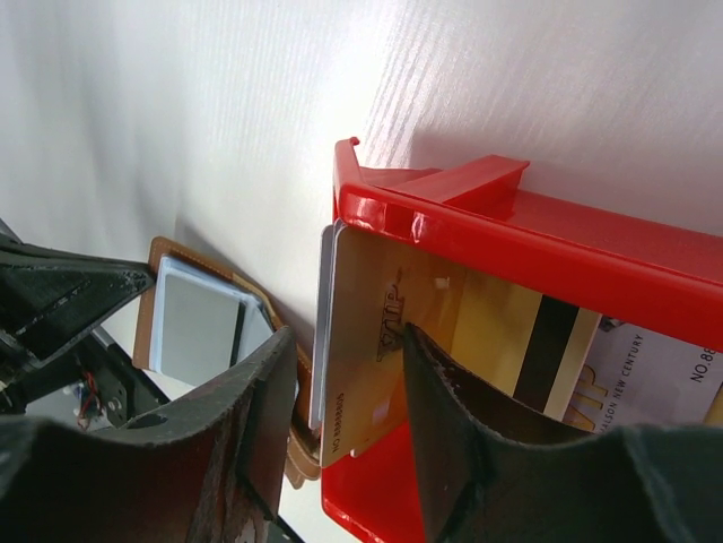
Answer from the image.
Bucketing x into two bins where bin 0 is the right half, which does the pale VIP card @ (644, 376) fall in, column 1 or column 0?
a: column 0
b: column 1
a
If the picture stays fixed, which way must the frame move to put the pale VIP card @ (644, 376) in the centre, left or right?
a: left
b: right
b
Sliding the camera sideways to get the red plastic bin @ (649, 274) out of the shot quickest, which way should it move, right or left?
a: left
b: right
a
